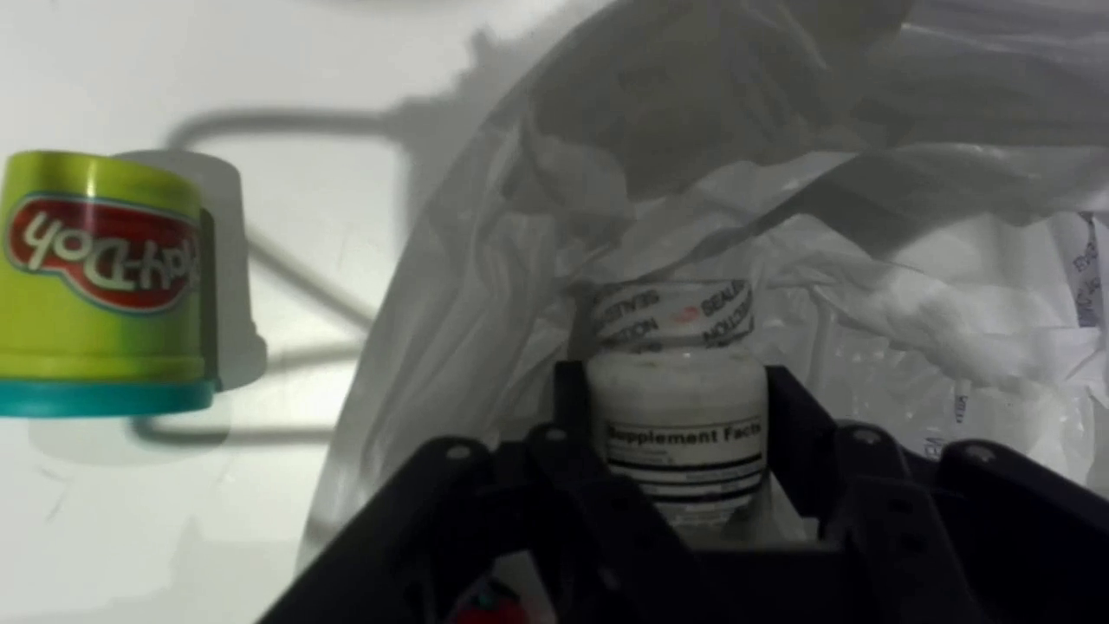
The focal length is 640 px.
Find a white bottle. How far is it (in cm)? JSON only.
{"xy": [679, 399], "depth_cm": 13.9}
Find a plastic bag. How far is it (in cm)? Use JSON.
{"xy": [845, 146], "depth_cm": 16.9}
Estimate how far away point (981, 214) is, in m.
0.185
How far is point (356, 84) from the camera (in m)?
0.171
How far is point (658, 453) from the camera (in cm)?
14.1
